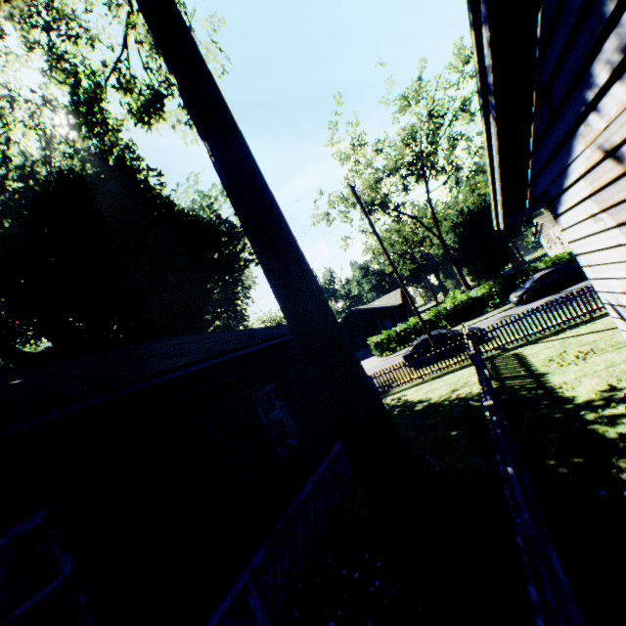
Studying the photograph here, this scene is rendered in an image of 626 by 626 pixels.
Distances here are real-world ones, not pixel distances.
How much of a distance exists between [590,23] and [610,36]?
25 centimetres

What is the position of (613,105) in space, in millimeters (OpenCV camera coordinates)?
(2686, -1856, 2795)

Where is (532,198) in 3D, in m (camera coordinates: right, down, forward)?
(4.02, -2.11, 5.73)

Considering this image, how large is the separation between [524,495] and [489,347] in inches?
470

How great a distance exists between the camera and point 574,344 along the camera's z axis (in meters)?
11.1

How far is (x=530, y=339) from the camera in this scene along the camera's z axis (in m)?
14.2

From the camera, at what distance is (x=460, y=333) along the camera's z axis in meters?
18.1

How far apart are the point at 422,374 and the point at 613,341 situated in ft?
25.6

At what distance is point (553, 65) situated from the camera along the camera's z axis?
3291mm

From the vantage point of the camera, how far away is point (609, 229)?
3873mm

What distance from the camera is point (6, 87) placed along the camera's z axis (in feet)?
28.9

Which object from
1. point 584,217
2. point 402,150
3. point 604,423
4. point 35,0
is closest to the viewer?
point 584,217

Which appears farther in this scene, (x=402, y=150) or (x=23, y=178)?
(x=402, y=150)

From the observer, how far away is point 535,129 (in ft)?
14.2

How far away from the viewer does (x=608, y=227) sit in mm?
3871

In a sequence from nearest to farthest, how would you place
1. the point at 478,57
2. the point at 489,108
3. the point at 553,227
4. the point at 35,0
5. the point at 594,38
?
the point at 594,38
the point at 478,57
the point at 489,108
the point at 35,0
the point at 553,227

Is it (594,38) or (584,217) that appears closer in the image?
(594,38)

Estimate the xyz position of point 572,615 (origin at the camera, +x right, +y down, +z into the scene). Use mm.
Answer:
(2240, 2611, 2699)

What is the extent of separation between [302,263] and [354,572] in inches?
217

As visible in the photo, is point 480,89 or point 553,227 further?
point 553,227

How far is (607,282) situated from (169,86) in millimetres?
11418

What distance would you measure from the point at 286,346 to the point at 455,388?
7506 millimetres

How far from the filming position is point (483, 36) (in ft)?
10.3
